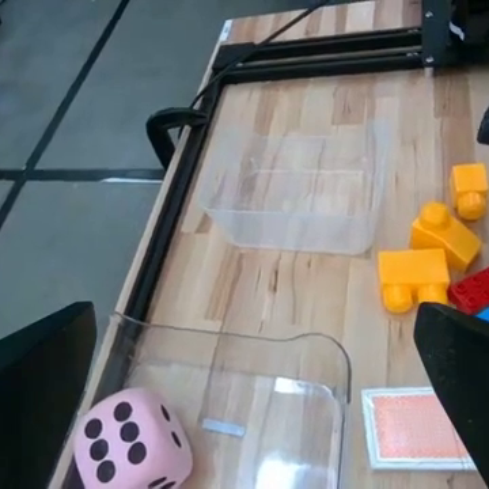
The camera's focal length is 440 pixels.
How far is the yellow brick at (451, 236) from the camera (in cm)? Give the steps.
True size ~ 6.8 cm
Opposite edges: (415, 220), (478, 249)
Apparent size = sqrt((478 - 415)**2 + (249 - 220)**2) = 69 px
Distance from the camera = focal length * true size / apparent size = 440 * 6.8 / 69 = 43.4 cm
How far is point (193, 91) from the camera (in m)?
2.15
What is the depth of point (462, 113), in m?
0.56
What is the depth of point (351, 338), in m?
0.45
